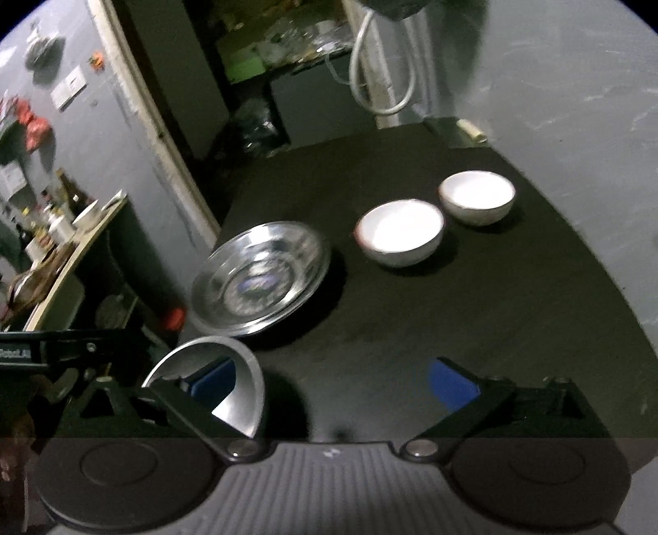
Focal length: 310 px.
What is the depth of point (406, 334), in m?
0.25
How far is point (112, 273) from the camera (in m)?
0.99
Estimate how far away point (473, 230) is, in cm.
31.7
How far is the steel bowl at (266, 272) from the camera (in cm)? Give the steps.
Physical size ≈ 16.3 cm
Edges: (190, 320), (322, 237)
Size in pixels = √((322 - 190)² + (320 - 237)²) = 156 px
Depth = focal length × physical size / size in pixels = 310 × 16.3 / 156 = 32.4 cm
